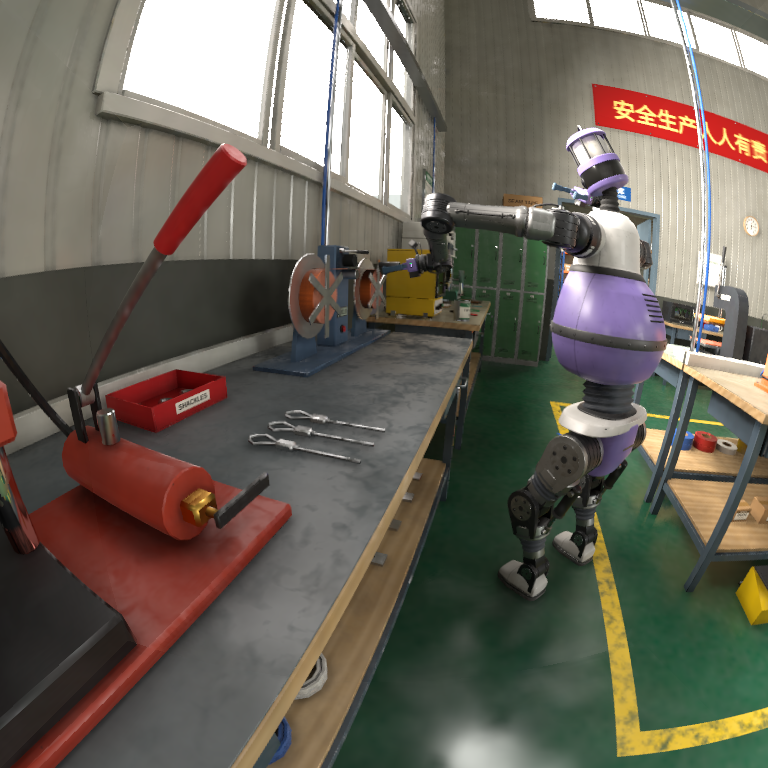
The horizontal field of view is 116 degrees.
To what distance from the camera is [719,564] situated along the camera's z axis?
1.12m

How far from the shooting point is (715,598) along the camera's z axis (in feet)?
3.13

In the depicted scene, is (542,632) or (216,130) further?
(542,632)

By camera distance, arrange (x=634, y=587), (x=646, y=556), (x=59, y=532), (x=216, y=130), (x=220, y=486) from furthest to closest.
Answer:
1. (x=646, y=556)
2. (x=634, y=587)
3. (x=216, y=130)
4. (x=220, y=486)
5. (x=59, y=532)

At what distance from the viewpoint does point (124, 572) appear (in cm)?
27.2

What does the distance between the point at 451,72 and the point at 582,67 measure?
1.92m

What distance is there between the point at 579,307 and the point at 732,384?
0.94 metres

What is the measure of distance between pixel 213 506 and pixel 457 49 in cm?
627.2

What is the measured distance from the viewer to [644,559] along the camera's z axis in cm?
127.5

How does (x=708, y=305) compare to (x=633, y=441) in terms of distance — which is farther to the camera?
(x=708, y=305)

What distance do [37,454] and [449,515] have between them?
161.0 cm

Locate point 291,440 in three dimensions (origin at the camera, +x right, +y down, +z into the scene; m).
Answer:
(-0.156, 0.095, 0.622)

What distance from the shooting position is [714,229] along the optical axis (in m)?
3.57

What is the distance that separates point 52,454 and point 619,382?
1330 mm

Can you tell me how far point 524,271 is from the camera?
14.014ft

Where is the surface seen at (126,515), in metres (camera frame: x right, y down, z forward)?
(-0.300, 0.153, 0.353)

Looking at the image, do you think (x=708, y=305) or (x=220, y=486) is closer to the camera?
(x=220, y=486)

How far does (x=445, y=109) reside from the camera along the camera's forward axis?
430.8 centimetres

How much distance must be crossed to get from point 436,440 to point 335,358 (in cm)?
150.2

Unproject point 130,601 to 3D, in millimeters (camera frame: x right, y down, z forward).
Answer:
(-222, 190, 242)

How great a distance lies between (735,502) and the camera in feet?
2.95

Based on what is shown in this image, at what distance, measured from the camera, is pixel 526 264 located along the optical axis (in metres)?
4.24

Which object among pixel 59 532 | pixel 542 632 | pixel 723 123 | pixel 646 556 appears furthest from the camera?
pixel 723 123
